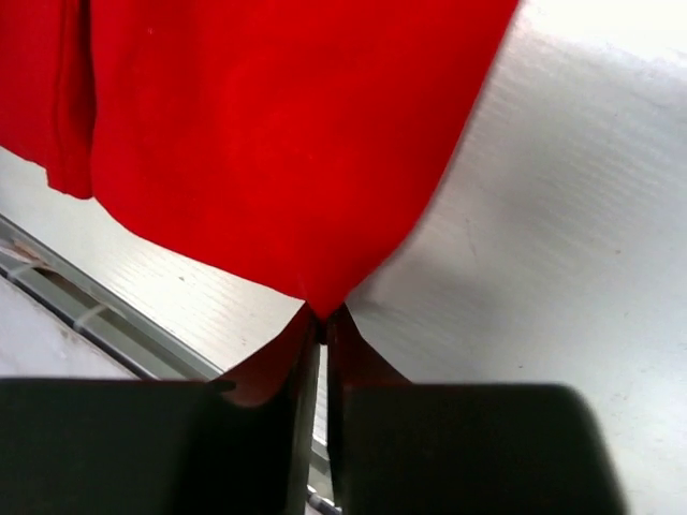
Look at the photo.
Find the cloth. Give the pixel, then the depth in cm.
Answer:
(x=290, y=140), 12.2 cm
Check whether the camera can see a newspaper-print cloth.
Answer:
no
